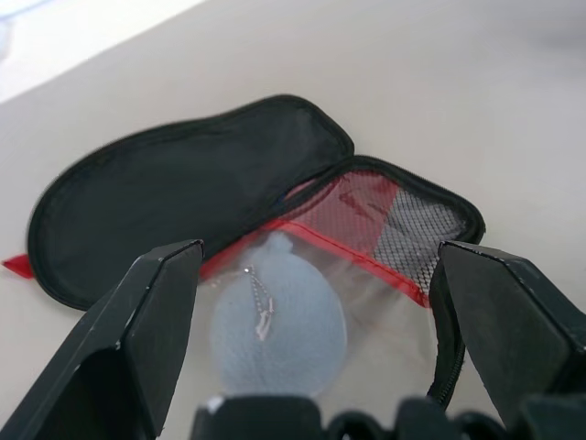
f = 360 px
(1) If I drew a straight line from point (189, 250) to point (300, 156), how long would it be? Give it in cm. Answer in a sentence.
Solution: I get 21 centimeters.
(2) Which one is more in the foreground, point (504, 275) or point (300, 156)? Tell me briefly.
Solution: Point (504, 275), I think.
(3) Okay, point (255, 121) versus point (189, 250): which one's closer to the camera? Answer in a sentence.
Solution: That would be point (189, 250).
(4) Would point (518, 288) be more than 10 centimeters from the camera in this shot? Reply YES or NO.
Solution: NO
(5) depth check: point (16, 256) vs point (467, 323), which is farther
Answer in a sentence.
Solution: The farther one is point (16, 256).
